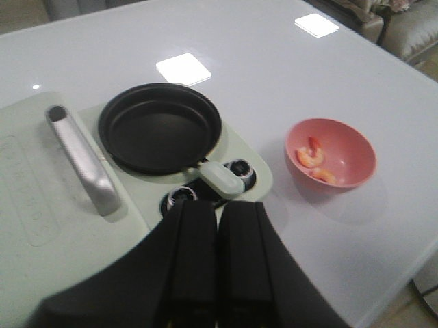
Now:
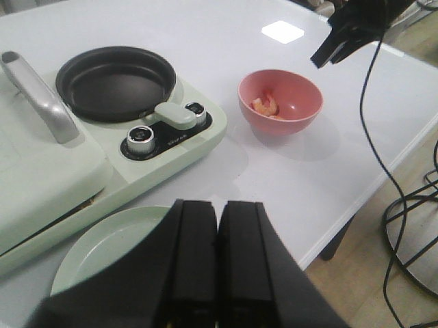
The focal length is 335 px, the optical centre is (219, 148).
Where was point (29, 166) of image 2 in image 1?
[70, 240]
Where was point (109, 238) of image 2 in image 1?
hidden
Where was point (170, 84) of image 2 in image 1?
[215, 134]
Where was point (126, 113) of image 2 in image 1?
[169, 168]
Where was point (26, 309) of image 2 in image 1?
out of view
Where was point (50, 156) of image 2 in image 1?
[91, 230]
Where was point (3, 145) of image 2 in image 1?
[43, 211]
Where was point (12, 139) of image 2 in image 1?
[54, 205]
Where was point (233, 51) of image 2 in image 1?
[278, 82]
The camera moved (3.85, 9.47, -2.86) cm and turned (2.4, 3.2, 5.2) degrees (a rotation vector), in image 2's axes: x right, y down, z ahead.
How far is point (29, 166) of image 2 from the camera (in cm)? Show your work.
Match in image 1: (70, 240)
Lens distortion: small
Corrected for the turn = (70, 240) rotated by (-2.4, -3.2, -5.2) degrees = (55, 273)
Disparity in y = 273 − 166 = 107 px
Pixels from centre = 273 − 148 = 125 px
Depth = (focal length × move down − pixels from centre × move ahead) / disparity = (335 × 9.47 − 125 × (-2.86)) / 107 = (3172.45 − (-357.5)) / 107 = 3529.95 / 107 = 33.0 cm
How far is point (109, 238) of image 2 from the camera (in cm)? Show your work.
Match in image 1: hidden, so can't triangulate
Depth by eye ≈ 38.8 cm
